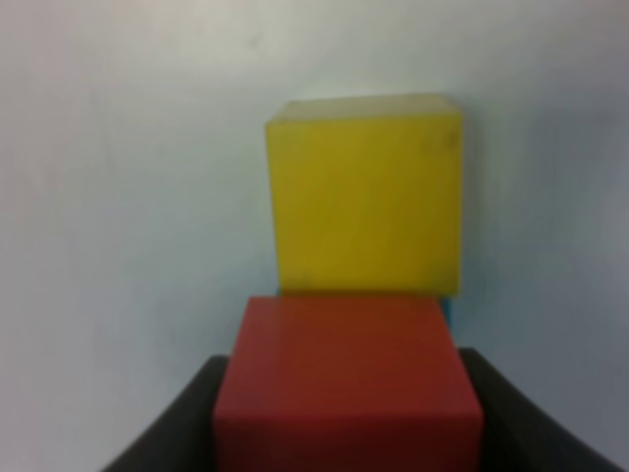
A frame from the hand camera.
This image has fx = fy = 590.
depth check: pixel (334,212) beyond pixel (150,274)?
No
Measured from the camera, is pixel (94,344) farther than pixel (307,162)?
Yes
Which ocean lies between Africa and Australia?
The Indian Ocean lies between Africa and Australia.
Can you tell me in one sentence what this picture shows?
A red block sits between dark gripper fingers in front of a yellow block, with a sliver of something blue just visible and a pale surface behind.
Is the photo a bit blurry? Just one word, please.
Yes
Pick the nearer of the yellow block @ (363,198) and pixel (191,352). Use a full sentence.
In the comparison between the yellow block @ (363,198) and pixel (191,352), the closer to the camera is the yellow block @ (363,198).
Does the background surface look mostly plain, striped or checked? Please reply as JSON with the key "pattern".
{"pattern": "mostly plain"}
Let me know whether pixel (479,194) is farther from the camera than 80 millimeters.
Yes
